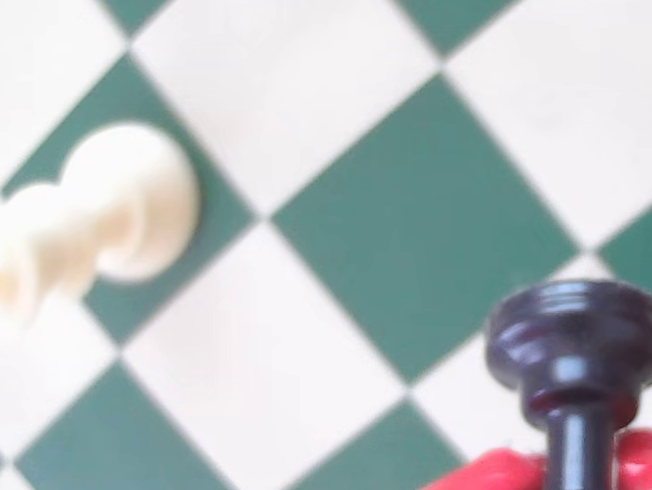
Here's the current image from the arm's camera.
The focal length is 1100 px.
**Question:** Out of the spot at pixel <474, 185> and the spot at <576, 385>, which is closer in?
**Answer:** The spot at <576, 385>

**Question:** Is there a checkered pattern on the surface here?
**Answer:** Yes, there is.

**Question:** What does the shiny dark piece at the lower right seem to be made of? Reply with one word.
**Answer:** Plastic

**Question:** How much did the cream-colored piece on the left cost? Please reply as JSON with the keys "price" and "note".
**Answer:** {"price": null, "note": "The price can't be told from the photo."}

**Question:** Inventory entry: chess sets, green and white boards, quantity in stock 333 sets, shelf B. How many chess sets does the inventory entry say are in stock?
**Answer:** The entry lists 333 sets in stock.

